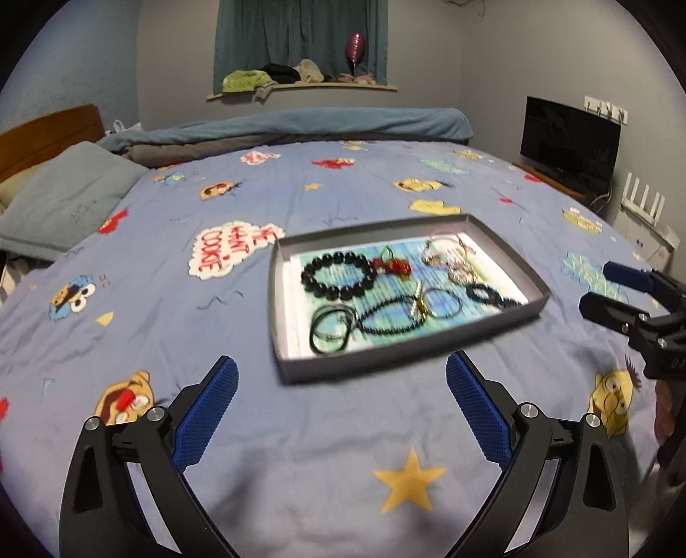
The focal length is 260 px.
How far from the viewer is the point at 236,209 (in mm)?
486

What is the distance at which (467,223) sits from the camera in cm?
37.3

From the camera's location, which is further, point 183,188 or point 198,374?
point 183,188

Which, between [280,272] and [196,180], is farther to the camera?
[196,180]

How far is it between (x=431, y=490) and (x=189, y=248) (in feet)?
1.434

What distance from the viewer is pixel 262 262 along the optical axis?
34.0cm

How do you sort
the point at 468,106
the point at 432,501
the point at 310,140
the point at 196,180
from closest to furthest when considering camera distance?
the point at 432,501
the point at 196,180
the point at 310,140
the point at 468,106

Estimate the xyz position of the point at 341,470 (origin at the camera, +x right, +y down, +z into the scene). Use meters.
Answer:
(-0.001, 0.129, 0.150)

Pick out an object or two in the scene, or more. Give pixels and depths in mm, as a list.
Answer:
- bedspread [300,429]: 175 mm

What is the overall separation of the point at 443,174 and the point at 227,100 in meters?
1.960

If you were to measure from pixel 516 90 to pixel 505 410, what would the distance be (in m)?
2.210

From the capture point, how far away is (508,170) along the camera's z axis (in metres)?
0.757

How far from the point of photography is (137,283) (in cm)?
30.1

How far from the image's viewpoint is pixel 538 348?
211 millimetres

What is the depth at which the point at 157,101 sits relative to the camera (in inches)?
54.75

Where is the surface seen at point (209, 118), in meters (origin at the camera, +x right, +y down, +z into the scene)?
(-1.109, -1.370, 1.670)

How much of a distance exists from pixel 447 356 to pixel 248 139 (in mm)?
1092

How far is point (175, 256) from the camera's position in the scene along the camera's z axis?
35.3 centimetres
